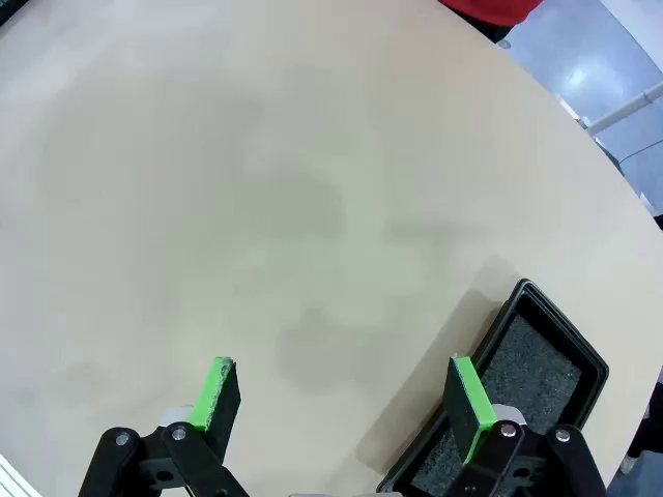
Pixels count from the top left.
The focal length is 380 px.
The segment joining pixel (x=289, y=402) and the shallow black tray at (x=567, y=326) has a length of 22.2 centimetres.
Looking through the camera, pixel (x=598, y=301) is about 29.6 centimetres away.
Of pixel (x=491, y=26) and the shallow black tray at (x=567, y=326), the more distant from the viewpoint is pixel (x=491, y=26).
Depth-wise, of pixel (x=415, y=171) and pixel (x=109, y=188), the nearer is pixel (x=109, y=188).
Between pixel (x=598, y=301) and pixel (x=267, y=123), the distance is 33.9 centimetres.
Measured from the camera, pixel (x=289, y=402) is 24.0 centimetres away.
The real-world distance between pixel (x=109, y=188) and pixel (x=491, y=26) is approximately 52.7 centimetres.
As far as I can tell, pixel (x=29, y=417) is 20.1 centimetres from the camera.
